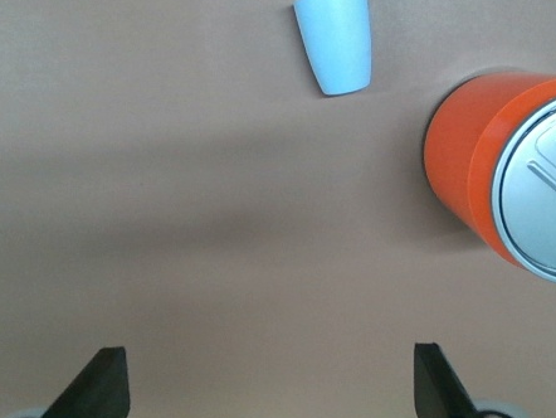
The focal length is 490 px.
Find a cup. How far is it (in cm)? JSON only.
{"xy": [332, 15], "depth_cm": 50.1}
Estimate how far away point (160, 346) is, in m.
0.65
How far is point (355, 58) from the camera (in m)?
0.52
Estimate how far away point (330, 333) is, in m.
0.65
